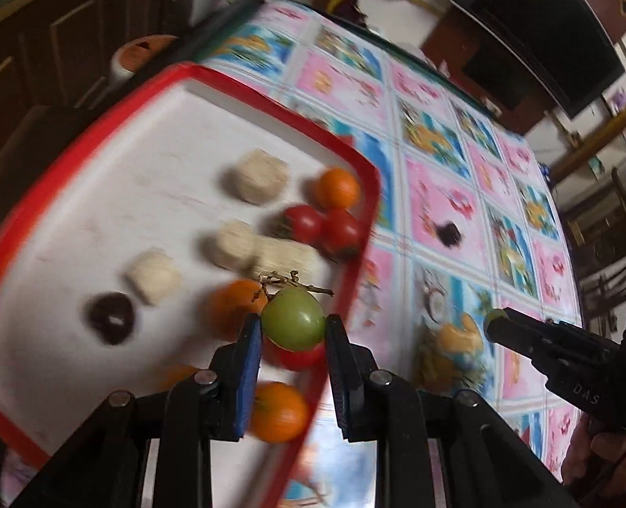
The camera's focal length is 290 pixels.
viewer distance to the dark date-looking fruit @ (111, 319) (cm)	11.6
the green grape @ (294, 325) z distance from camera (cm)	11.1
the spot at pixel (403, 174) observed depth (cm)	30.3
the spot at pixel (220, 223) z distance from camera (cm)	18.6
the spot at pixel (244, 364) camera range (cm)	8.0
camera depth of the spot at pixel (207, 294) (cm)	16.5
